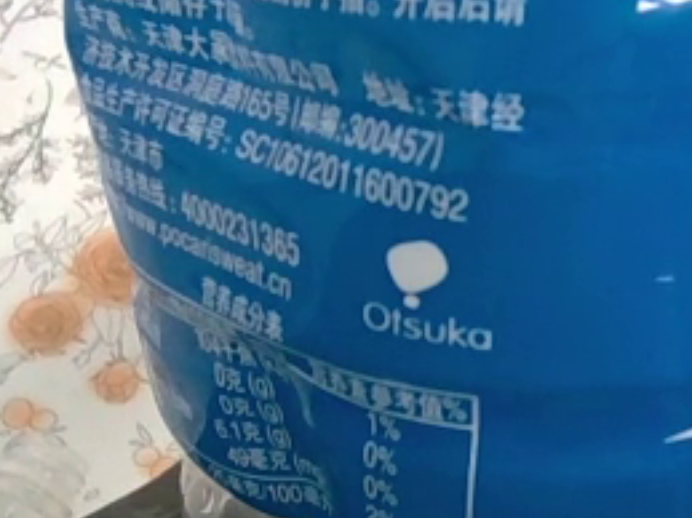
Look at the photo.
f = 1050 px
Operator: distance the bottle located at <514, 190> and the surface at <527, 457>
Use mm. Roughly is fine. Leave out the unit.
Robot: 16
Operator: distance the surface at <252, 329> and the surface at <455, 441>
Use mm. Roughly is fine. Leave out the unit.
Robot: 15
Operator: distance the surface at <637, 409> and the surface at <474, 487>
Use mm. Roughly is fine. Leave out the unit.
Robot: 11
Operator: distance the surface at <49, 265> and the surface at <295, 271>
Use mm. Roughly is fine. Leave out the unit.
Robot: 425
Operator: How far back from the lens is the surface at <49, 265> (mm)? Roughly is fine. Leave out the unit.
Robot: 470
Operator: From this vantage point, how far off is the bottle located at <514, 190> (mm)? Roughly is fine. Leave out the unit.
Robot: 56
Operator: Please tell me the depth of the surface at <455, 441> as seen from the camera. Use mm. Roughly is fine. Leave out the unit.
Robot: 62
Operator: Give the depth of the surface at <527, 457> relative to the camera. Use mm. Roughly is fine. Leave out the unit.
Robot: 61
